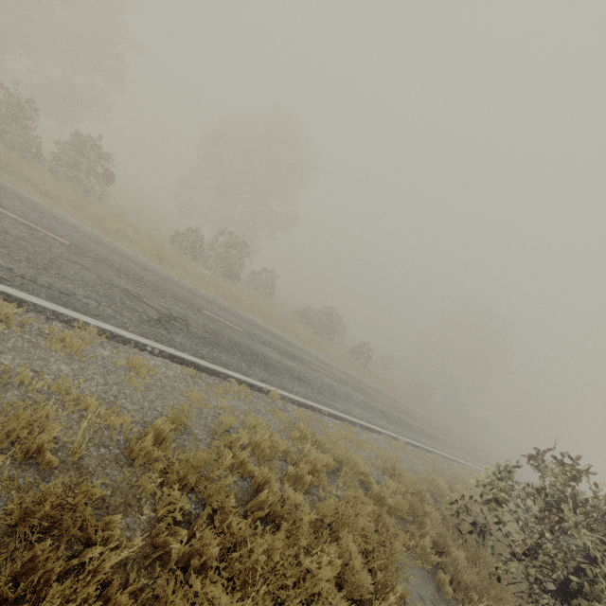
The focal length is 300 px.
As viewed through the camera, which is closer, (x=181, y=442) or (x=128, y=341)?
(x=181, y=442)

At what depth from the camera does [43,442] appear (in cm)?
295

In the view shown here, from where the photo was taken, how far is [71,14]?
24906 mm

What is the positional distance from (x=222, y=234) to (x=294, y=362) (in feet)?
45.7

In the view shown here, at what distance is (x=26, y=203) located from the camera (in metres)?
8.67

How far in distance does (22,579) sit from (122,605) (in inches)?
30.0

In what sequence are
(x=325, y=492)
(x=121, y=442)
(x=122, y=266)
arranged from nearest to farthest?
(x=121, y=442) → (x=325, y=492) → (x=122, y=266)

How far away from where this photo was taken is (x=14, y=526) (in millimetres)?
2475

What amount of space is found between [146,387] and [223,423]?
1434mm

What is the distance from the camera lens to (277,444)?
6.09 metres

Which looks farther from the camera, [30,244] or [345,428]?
[345,428]

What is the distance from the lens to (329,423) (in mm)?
9352

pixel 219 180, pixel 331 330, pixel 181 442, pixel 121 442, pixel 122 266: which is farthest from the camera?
pixel 219 180

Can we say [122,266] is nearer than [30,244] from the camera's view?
No

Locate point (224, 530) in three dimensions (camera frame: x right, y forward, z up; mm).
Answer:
(-900, 3492, -2625)

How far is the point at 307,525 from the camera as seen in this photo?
159 inches

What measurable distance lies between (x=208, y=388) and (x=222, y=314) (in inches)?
218

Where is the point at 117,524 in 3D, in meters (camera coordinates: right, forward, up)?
(-1.68, 2.75, -2.01)
